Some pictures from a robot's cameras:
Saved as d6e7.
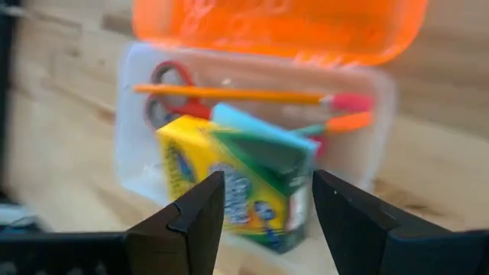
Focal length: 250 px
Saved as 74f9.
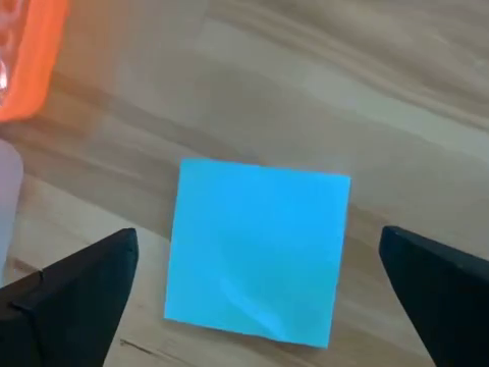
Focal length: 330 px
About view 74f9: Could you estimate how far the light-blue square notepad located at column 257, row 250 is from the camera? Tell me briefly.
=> About 15.1 cm.
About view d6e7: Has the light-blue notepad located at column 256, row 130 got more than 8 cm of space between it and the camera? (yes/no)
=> yes
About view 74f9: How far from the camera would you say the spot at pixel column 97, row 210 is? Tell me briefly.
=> Around 16.4 cm.
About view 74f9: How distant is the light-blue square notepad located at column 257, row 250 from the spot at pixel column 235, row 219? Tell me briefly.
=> Close to 1.7 cm.
